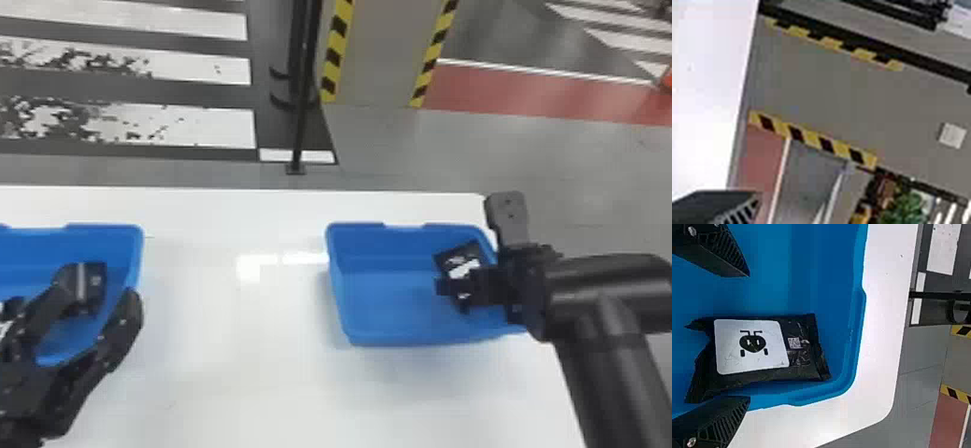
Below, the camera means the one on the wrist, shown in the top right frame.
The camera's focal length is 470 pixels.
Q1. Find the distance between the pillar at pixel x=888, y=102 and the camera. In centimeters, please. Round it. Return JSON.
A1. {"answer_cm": 250}

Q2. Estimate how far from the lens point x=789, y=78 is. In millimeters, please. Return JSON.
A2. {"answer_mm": 2651}

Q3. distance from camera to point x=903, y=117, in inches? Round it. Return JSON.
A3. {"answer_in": 98}

